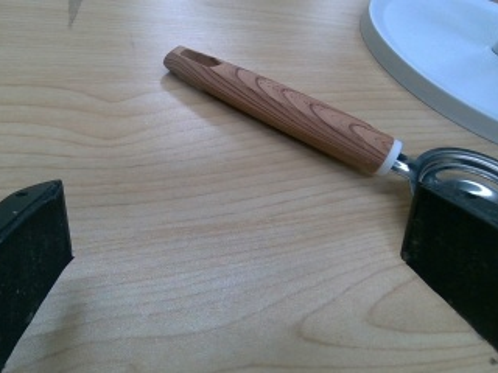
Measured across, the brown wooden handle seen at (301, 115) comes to 1.8 cm.
